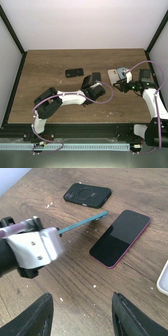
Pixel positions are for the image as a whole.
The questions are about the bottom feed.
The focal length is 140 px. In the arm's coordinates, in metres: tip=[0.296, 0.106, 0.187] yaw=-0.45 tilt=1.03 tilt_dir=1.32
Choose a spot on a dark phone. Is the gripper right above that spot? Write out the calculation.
Dark phone: pixel (120, 238)
Where the gripper would land: (115, 322)
Offset right in the image ≈ 0.034 m
Offset up in the image ≈ 0.166 m
Image right, in the arm's axes = (cos(yaw), sin(yaw)) = (cos(-0.45), sin(-0.45)) = (0.900, -0.435)
Image up, in the arm's axes = (-sin(yaw), cos(yaw)) = (0.435, 0.900)
Move = offset right × image right + offset up × image up = 0.034 × (0.900, -0.435) + 0.166 × (0.435, 0.900) = (0.103, 0.135) m
New position = tip + move = (0.296, 0.106) + (0.103, 0.135) = (0.399, 0.241) m
Length of the move = √(0.103² + 0.135²) = 0.170 m
Lined up (within 0.02 m)? 0.170 ≥ 0.02, so no
